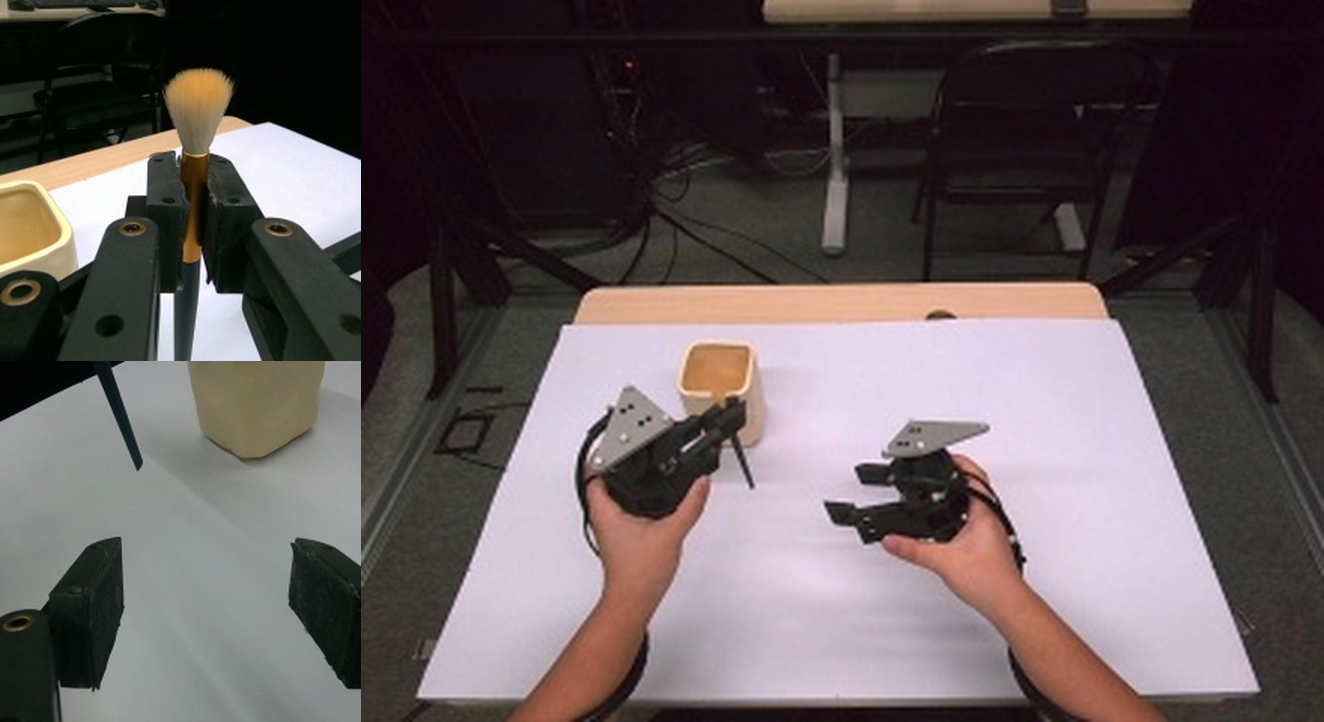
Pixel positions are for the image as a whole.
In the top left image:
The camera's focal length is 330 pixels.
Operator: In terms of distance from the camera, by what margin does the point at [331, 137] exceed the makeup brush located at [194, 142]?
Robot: About 3.6 feet further away.
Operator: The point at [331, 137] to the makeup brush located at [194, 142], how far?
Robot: Looks like 4.0 feet.
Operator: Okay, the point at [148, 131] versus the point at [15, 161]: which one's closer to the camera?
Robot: The point at [15, 161] sits closer.
